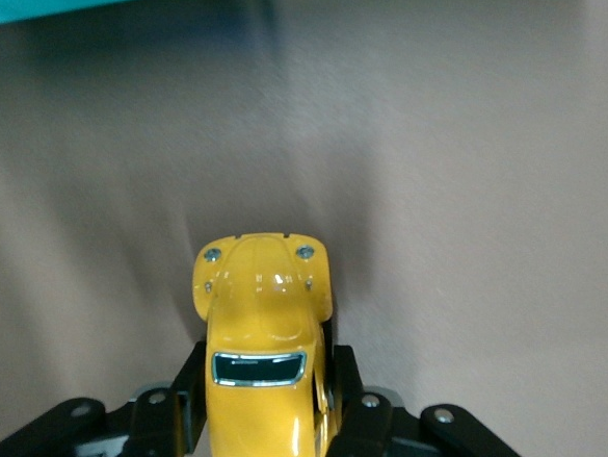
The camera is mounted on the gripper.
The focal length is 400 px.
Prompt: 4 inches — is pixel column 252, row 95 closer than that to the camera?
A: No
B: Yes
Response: A

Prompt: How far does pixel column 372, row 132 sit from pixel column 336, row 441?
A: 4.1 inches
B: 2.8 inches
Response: A

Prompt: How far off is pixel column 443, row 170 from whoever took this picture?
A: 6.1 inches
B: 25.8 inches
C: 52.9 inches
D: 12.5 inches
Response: A

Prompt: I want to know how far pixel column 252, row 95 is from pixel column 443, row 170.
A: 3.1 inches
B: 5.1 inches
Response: A

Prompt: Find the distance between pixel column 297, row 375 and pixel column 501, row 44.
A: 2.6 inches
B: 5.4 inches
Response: B

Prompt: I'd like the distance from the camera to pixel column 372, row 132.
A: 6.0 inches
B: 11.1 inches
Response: A

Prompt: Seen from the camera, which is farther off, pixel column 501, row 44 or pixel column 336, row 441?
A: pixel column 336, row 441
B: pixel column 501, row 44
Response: B

